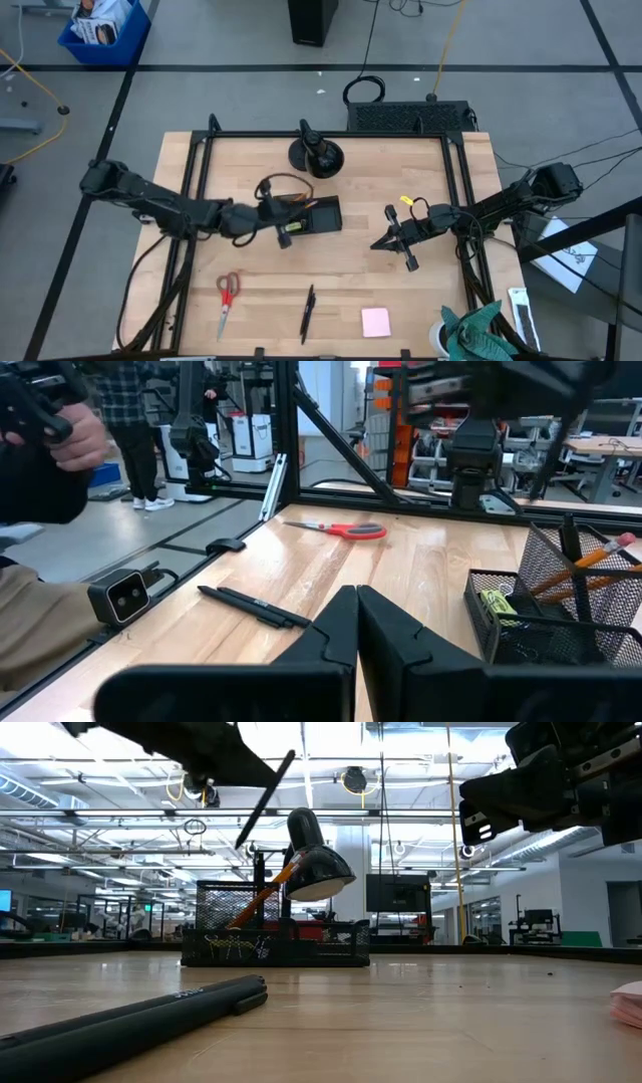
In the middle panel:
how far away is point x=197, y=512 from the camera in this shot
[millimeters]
About 3281 mm.

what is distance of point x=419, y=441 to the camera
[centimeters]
Looks like 233.4 cm.

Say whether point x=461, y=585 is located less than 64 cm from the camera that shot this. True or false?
true

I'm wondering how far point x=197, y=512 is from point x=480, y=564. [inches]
Best guess: 126.3 in.

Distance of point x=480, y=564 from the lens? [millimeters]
I'd say 456 mm.

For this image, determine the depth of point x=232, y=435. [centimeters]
Around 369.7 cm.

